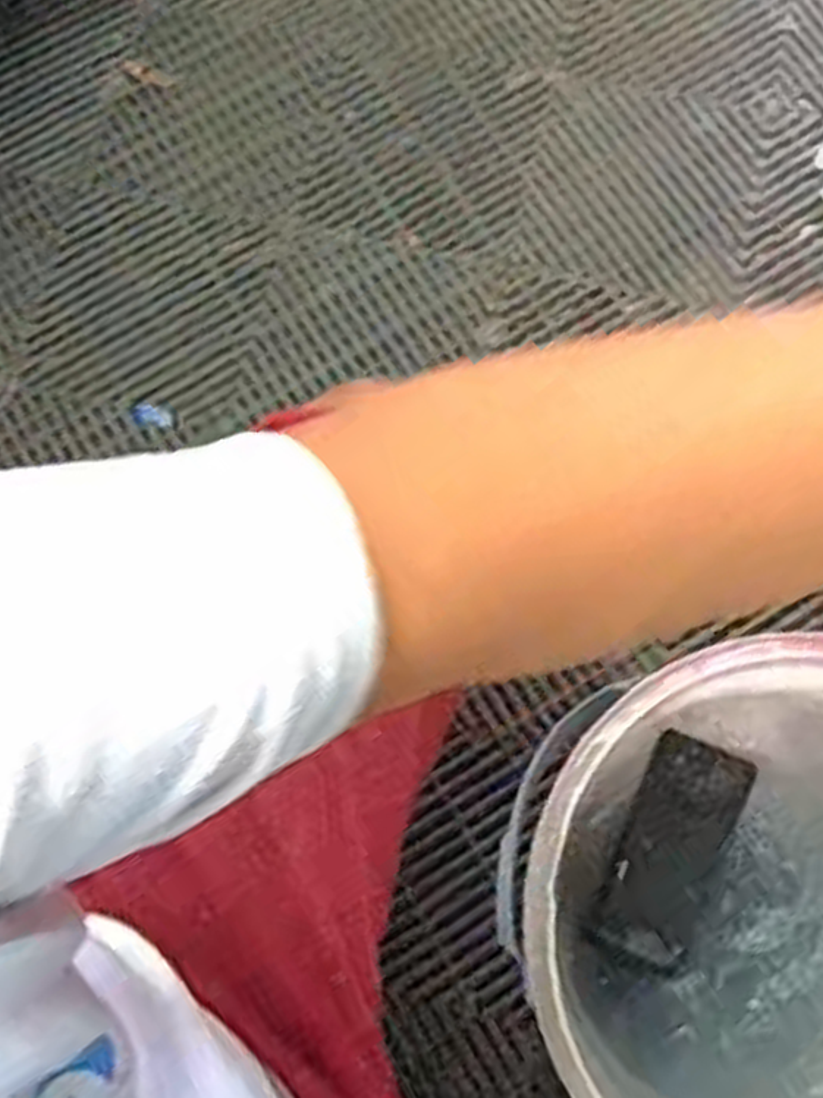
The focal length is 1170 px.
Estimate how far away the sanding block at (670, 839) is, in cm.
74.8
